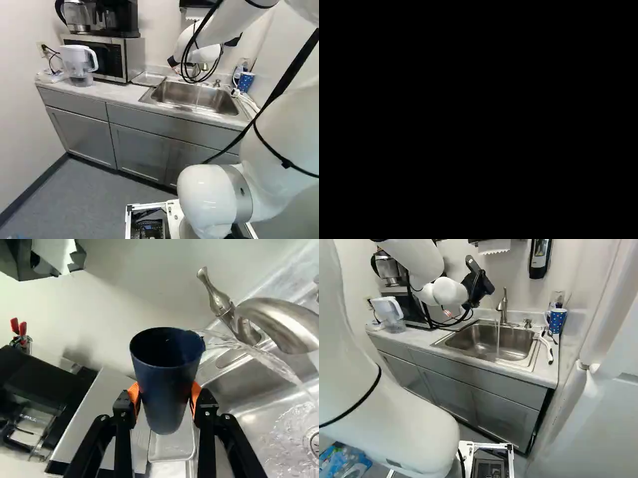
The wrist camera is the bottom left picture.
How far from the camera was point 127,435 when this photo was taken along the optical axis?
0.341 ft

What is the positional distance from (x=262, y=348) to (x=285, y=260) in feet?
0.804

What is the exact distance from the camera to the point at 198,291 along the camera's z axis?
374 mm

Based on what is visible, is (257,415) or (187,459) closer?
(187,459)

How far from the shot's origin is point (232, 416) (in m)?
0.122

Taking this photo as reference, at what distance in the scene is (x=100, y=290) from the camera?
15.38 inches

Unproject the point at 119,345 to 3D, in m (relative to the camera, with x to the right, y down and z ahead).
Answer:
(-0.200, -0.080, 0.538)

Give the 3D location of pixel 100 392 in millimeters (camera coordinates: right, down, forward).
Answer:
(-247, 115, 464)

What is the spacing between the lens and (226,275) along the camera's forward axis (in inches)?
13.48

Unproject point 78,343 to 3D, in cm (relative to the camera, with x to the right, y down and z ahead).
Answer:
(-39.2, -9.1, 54.6)

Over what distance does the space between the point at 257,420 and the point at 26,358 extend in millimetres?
836

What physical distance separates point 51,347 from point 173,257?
2.172 feet

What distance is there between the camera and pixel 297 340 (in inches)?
5.13

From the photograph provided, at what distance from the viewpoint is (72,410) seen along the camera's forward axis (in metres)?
0.404

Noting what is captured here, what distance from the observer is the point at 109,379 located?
0.517m

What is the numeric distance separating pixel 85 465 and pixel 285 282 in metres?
0.551

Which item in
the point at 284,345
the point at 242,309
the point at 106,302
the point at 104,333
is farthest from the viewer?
the point at 104,333

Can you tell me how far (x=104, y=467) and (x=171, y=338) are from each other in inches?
17.44

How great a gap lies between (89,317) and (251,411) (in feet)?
2.342

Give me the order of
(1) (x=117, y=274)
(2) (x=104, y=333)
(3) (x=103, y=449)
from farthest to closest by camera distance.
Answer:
(2) (x=104, y=333) → (1) (x=117, y=274) → (3) (x=103, y=449)

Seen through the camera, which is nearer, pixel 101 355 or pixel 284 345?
pixel 284 345

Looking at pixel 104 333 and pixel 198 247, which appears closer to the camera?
pixel 198 247

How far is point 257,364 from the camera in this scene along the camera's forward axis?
0.356 meters
